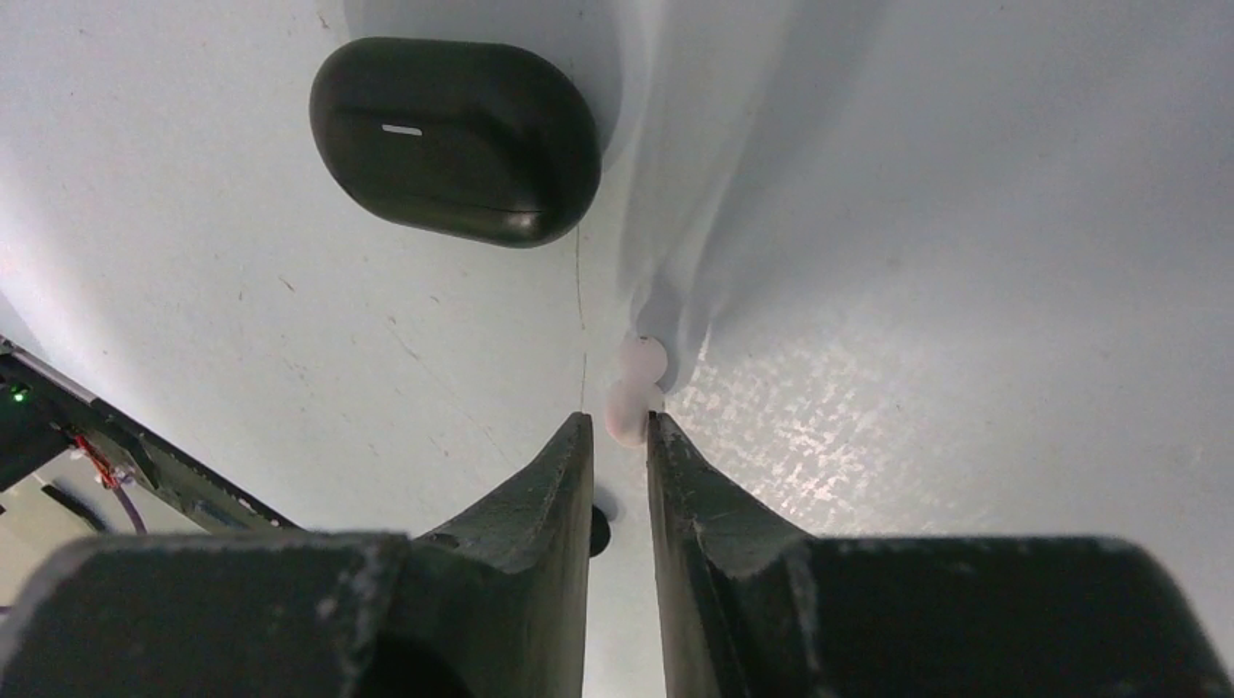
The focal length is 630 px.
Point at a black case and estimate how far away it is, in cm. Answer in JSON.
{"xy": [451, 122], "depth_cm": 11.2}
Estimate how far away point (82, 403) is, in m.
0.45
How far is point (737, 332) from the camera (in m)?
0.14
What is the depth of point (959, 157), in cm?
9.9
